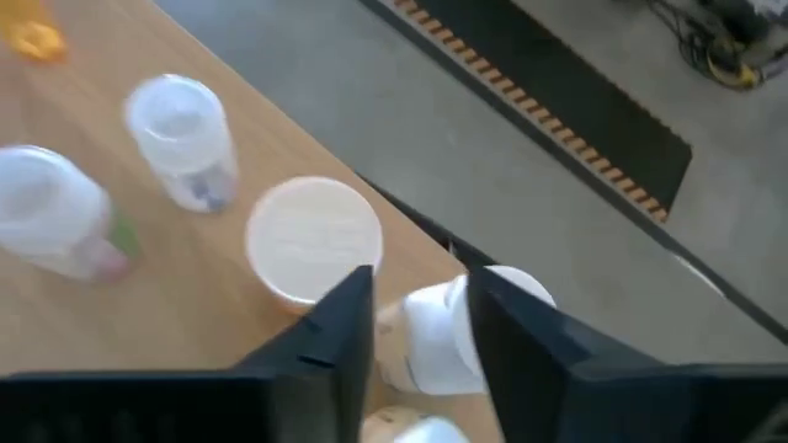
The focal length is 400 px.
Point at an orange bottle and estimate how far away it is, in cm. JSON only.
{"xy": [31, 35], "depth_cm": 19.8}
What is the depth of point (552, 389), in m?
0.065
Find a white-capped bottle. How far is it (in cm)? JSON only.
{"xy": [67, 233], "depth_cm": 12.5}
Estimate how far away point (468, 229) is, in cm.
138.5
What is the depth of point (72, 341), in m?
0.163
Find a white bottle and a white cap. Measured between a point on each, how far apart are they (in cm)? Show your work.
White bottle: at (176, 122), depth ~ 14.6 cm
White cap: at (313, 225), depth ~ 13.9 cm
Offset across the image ~ 6.4 cm
Depth offset = 14.6 - 13.9 = 0.7 cm
Distance = sqrt(offset across the image**2 + depth offset**2) = sqrt(6.4**2 + 0.7**2) = 6.4 cm
